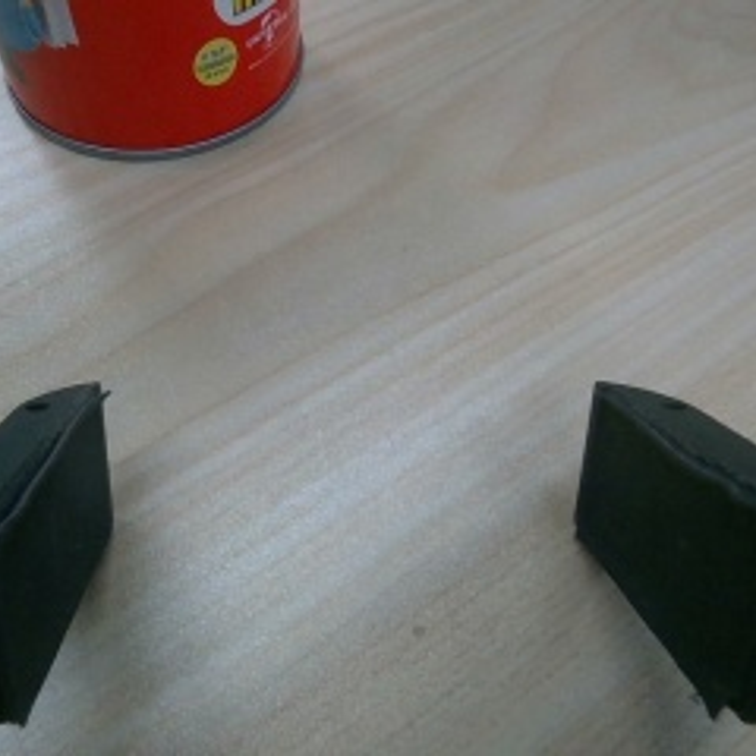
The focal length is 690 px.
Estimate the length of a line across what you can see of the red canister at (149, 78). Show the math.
Actual span ~ 6.1 cm
Edge pixels: (7, 78), (297, 78)
Span in the image = 297 - 7 = 290 px
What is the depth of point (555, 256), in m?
0.136
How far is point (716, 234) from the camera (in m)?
0.140
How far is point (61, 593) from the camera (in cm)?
7.7
